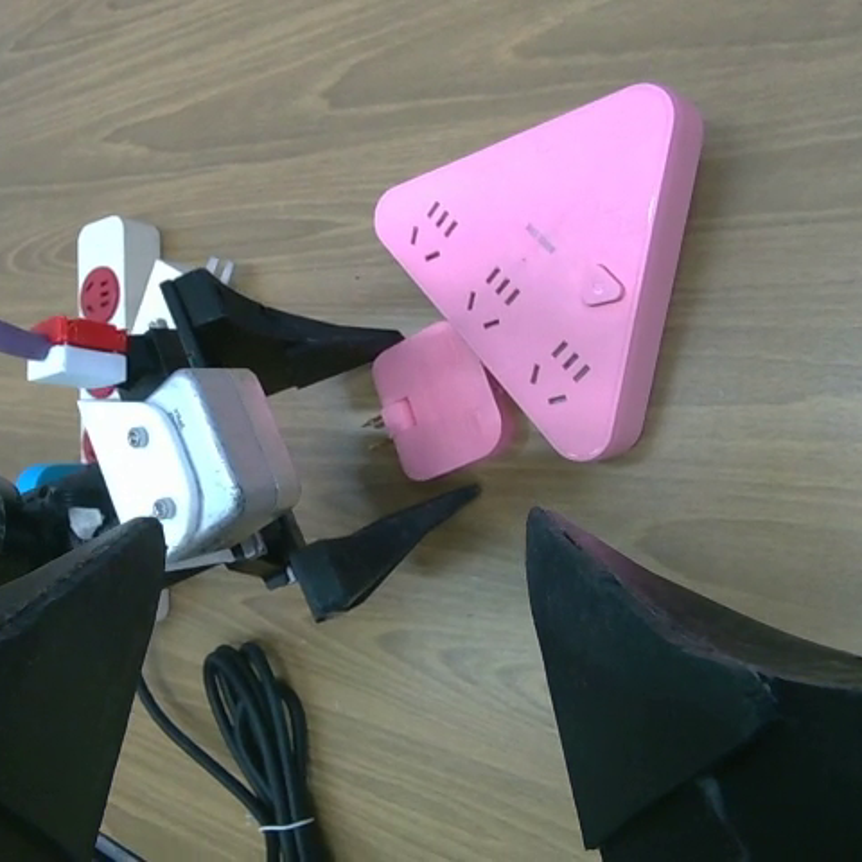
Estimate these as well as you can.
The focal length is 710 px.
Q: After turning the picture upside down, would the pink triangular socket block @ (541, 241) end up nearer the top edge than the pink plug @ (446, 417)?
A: no
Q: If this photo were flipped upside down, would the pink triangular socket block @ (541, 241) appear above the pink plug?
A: no
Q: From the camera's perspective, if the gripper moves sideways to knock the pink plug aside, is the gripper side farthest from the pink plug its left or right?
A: left
